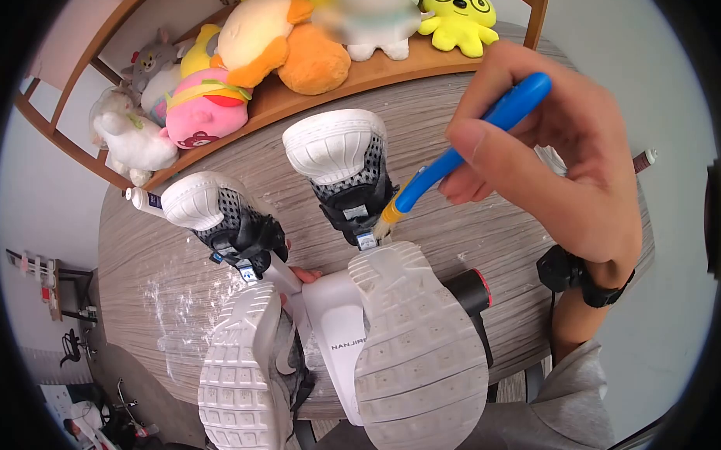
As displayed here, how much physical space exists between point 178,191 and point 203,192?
0.070 feet

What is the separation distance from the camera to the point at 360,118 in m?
0.14

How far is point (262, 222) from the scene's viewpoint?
0.718 feet

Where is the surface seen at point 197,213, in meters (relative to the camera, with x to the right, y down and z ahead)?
(-0.125, -0.008, 0.153)

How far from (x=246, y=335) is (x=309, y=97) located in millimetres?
370

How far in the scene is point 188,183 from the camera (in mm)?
141

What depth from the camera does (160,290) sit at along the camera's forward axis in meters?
0.40

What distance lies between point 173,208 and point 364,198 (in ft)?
0.49

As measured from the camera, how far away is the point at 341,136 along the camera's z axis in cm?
13.4

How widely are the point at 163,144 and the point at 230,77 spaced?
189 mm

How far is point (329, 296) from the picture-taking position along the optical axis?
281mm

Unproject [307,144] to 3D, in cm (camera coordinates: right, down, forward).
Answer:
(-3.1, -4.7, 13.3)

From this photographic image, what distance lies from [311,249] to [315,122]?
257 millimetres

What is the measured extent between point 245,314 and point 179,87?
39.5 centimetres

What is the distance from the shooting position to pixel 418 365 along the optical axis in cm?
11.2

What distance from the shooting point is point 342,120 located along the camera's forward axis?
0.13 m

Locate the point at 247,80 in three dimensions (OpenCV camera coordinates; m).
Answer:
(-0.173, -0.220, 0.286)

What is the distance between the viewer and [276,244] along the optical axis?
0.24m
